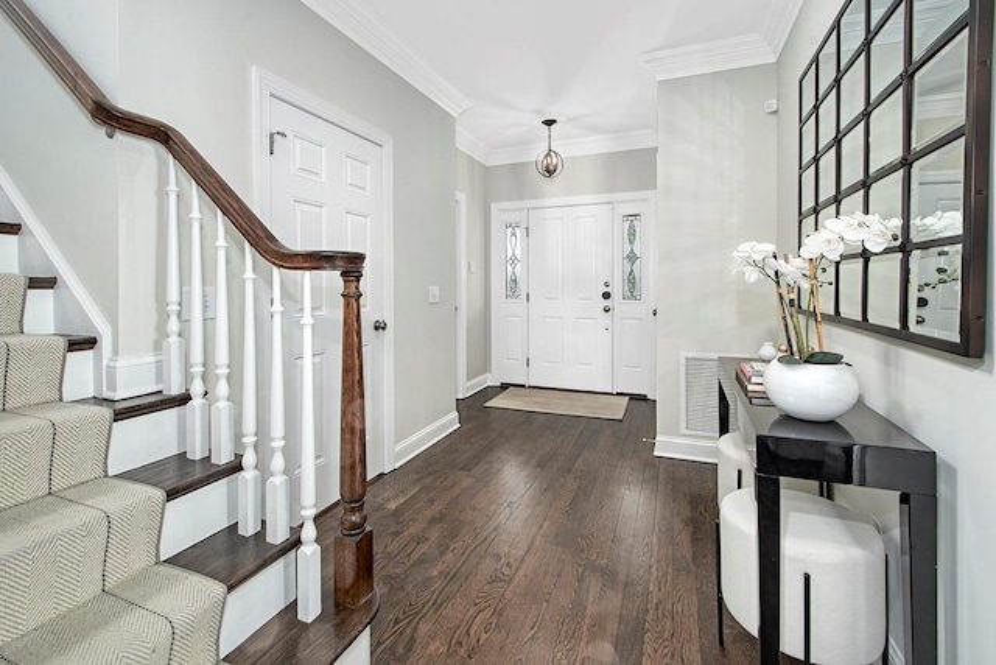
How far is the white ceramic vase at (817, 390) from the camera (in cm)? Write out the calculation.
Edge pixels: (763, 387), (860, 392)
Actual span: about 26.5 cm
Span in the image = sqrt((860 - 763)^2 + (392 - 387)^2) = 97 px
Focal length: about 500 px
Depth = focal length * actual span / span in the image = 500 * 26.5 / 97 = 136.6 cm
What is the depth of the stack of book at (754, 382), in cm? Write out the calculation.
Edge pixels: (750, 359), (756, 405)
Actual span: about 18.4 cm
Span in the image = sqrt((756 - 750)^2 + (405 - 359)^2) = 46 px
Depth = focal length * actual span / span in the image = 500 * 18.4 / 46 = 200.0 cm
